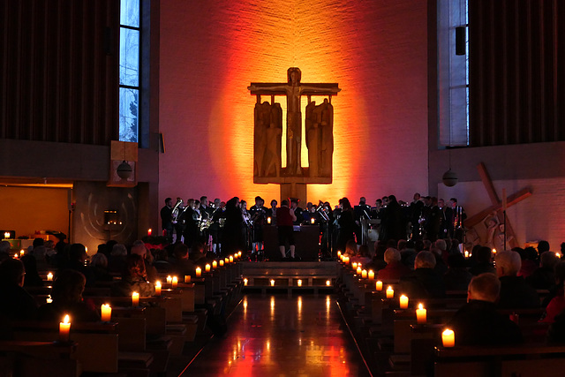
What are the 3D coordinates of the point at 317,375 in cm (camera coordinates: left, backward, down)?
(-29, -611, 157)

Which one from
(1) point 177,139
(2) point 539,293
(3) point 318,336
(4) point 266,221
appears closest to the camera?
(2) point 539,293

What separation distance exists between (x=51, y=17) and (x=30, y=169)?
3.53 meters

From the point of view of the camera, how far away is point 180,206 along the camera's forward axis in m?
16.8

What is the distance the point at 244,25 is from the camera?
18812mm

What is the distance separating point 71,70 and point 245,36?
462 centimetres

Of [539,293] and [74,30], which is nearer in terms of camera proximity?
[539,293]

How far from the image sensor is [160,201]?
17406 millimetres

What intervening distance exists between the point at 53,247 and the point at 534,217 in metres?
10.0

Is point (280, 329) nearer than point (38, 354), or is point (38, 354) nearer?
point (38, 354)

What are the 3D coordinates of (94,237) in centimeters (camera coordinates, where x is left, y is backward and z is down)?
(440, -1703, 115)

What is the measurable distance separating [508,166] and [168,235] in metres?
7.68

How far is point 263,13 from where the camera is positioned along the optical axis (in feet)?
62.7

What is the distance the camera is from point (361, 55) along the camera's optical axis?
60.3 ft

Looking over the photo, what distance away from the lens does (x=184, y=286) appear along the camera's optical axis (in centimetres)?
721

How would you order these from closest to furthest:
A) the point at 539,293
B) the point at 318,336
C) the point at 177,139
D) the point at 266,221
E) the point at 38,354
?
the point at 38,354 → the point at 539,293 → the point at 318,336 → the point at 266,221 → the point at 177,139

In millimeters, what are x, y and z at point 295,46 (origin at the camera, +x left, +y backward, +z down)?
(-343, -19562, -3809)

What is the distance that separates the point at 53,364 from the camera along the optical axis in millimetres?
3734

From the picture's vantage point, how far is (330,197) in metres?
18.9

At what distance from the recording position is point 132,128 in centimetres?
1772

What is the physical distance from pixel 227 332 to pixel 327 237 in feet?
25.1

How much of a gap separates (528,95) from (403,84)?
2.93 meters

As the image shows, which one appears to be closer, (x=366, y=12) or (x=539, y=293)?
(x=539, y=293)
